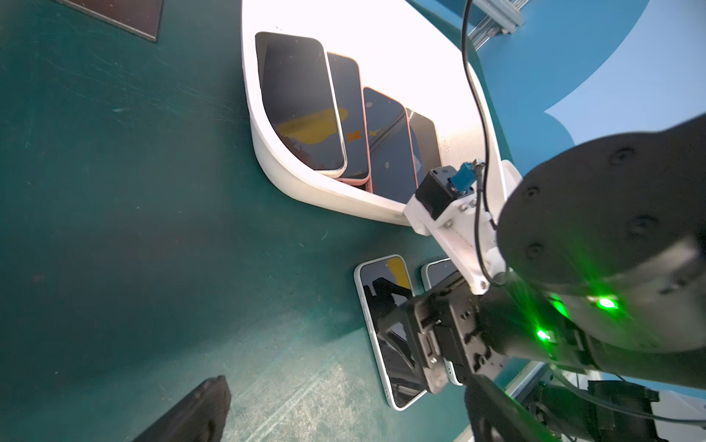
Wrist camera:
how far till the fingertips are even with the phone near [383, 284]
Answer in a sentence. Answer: Along where the gripper points, the separation between its tips and the phone near [383, 284] is 6.5 inches.
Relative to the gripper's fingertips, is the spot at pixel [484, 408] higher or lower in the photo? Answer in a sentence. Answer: In the photo, the spot at pixel [484, 408] appears lower than the gripper's fingertips.
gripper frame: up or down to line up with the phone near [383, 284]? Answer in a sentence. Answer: In gripper coordinates, the vertical direction toward the phone near [383, 284] is down.
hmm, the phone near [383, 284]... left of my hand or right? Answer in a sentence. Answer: To bring the tool in line with the phone near [383, 284], nudge it right.
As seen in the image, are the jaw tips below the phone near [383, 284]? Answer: Yes.
